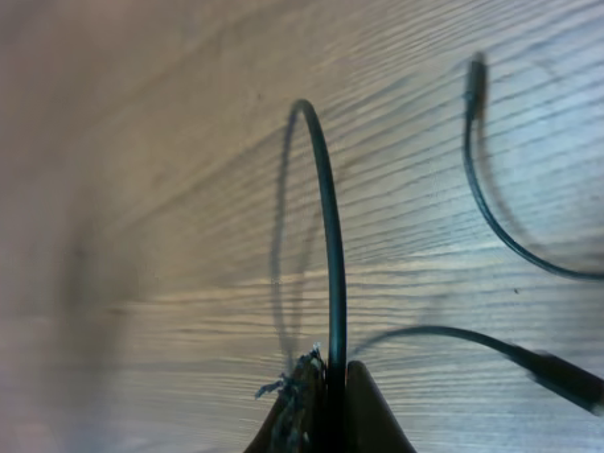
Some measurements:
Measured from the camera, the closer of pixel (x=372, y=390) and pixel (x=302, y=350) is pixel (x=372, y=390).
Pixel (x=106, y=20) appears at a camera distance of 473 millimeters.
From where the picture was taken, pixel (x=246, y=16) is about 360 millimeters away.
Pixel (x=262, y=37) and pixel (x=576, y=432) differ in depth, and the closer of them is pixel (x=576, y=432).
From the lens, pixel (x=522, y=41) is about 239 millimeters away.
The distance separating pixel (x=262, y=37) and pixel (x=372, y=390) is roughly 336 millimeters.
